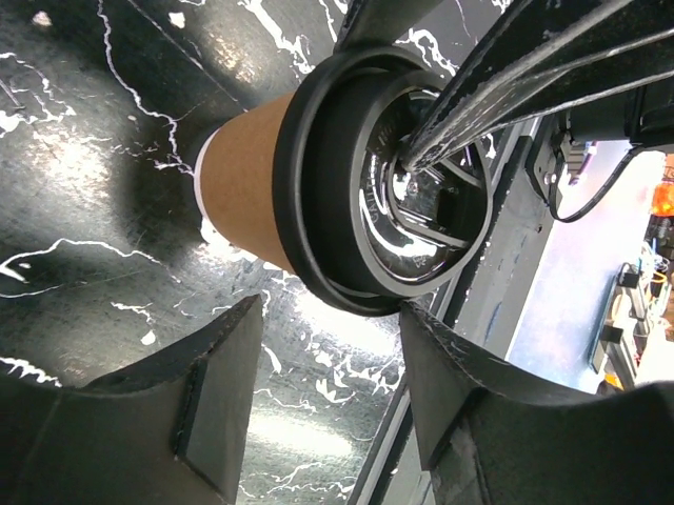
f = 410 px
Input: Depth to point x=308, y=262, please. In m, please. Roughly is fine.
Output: 0.12 m from the camera.
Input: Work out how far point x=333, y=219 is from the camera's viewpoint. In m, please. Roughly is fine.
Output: The depth is 0.11 m.
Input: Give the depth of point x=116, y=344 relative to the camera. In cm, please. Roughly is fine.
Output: 17 cm from the camera.
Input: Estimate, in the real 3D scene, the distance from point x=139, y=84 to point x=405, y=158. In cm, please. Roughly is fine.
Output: It comes to 12 cm.
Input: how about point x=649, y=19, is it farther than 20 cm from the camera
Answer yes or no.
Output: No
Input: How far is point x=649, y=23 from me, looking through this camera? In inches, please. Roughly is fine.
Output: It's roughly 3 in from the lens.
